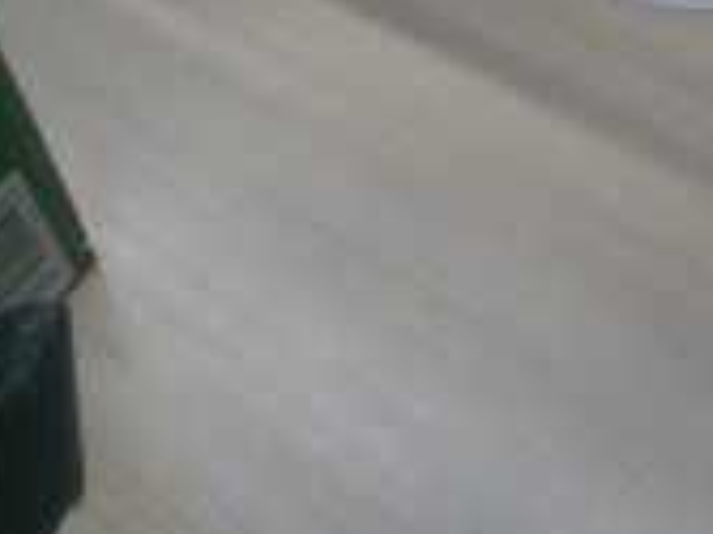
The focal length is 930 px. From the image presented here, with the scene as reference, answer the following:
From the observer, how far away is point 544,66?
18.8cm

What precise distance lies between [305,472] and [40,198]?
58 millimetres

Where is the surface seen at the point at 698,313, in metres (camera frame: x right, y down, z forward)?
(0.059, 0.008, 0.161)

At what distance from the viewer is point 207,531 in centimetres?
14.0

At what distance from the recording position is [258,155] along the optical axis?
0.576 feet

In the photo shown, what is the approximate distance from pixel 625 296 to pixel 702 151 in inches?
1.45

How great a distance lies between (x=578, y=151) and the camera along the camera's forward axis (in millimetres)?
178

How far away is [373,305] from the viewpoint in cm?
16.0

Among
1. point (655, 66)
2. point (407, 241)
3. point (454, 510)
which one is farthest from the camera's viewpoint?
point (655, 66)

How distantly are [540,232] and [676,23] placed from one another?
6.1 cm

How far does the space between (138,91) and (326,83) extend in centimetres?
3.7

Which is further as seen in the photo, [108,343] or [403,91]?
[403,91]

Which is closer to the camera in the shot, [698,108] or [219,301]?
[219,301]

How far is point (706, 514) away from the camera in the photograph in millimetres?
144

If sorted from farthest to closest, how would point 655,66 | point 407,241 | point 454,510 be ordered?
point 655,66
point 407,241
point 454,510

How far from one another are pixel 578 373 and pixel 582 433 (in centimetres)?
1.0

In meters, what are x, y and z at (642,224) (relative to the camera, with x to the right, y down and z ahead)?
(0.052, -0.008, 0.170)

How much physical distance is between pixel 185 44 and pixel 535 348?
0.306 ft

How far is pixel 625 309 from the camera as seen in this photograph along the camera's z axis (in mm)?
161

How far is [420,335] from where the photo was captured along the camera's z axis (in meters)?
0.158

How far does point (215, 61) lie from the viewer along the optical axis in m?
0.187

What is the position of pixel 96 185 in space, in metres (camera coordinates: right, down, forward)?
(-0.048, -0.015, 0.171)
